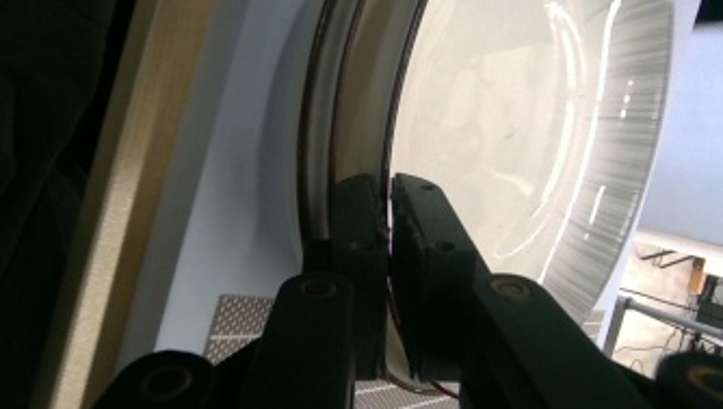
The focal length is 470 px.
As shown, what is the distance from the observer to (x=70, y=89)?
0.192m

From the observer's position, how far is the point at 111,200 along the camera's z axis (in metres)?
0.126

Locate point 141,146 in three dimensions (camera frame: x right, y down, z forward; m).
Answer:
(-0.061, -0.016, 0.128)

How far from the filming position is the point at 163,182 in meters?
0.130

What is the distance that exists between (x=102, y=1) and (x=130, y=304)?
0.130 m

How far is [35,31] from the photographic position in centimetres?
17.2

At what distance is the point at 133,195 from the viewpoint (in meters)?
0.129

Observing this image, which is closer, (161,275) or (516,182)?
(161,275)

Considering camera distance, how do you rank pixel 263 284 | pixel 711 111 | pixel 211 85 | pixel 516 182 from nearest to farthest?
pixel 211 85, pixel 263 284, pixel 516 182, pixel 711 111

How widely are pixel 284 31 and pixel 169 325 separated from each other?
8.8 cm

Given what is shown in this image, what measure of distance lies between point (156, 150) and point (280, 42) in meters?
0.047

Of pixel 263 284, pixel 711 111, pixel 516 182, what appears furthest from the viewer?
pixel 711 111

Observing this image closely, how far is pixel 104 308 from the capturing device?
0.426 feet

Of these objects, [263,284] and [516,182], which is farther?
[516,182]

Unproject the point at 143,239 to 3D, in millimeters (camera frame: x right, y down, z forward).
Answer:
(-63, 10, 133)

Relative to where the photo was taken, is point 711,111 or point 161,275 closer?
point 161,275

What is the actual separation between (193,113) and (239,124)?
13 millimetres

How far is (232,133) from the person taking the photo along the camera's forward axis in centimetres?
12.8

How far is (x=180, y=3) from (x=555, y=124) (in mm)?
169

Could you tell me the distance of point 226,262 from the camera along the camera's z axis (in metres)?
0.135

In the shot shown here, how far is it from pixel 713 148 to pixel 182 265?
2017mm

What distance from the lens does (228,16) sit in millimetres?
124

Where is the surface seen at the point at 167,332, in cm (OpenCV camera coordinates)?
(-5.2, 3.4, 12.6)
